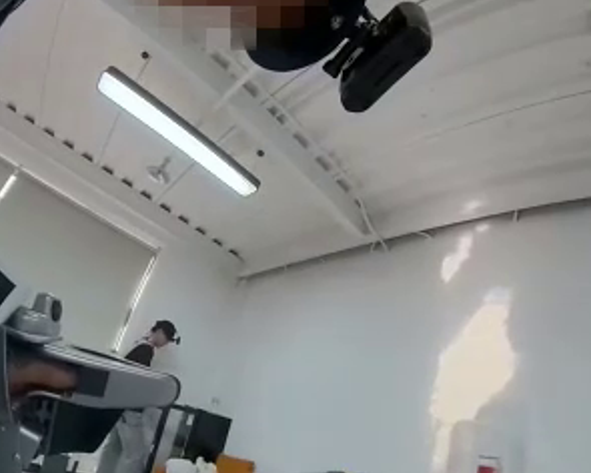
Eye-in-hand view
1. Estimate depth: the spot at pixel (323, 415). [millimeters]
1944
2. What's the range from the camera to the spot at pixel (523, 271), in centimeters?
158.5
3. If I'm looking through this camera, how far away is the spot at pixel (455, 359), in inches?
61.0
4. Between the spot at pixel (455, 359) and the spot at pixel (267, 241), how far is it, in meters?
2.406
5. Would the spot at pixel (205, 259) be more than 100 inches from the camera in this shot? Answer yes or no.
yes
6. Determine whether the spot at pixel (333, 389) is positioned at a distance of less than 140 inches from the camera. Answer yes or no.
yes
